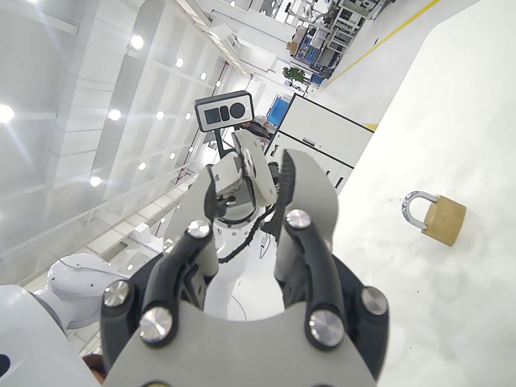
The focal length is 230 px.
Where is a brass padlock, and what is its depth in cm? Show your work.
Location: (442, 223)
Endpoints: (403, 201), (461, 227)
Size in pixels = √((461 - 403)² + (227 - 201)²) = 64 px
Physical size ≈ 6.2 cm
Depth = focal length × physical size / size in pixels = 230 × 6.2 / 64 = 22.3 cm
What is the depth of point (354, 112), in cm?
303.2
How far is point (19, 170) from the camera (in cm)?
310.3
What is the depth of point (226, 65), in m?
6.534
